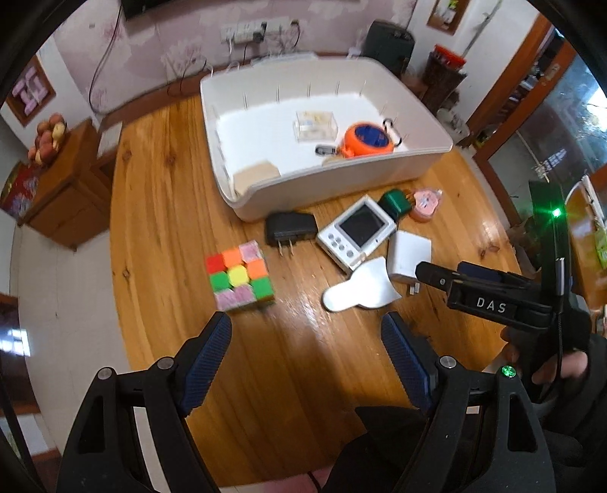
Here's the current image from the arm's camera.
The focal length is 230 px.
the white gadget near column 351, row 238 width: 56 millimeters.
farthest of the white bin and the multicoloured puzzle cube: The white bin.
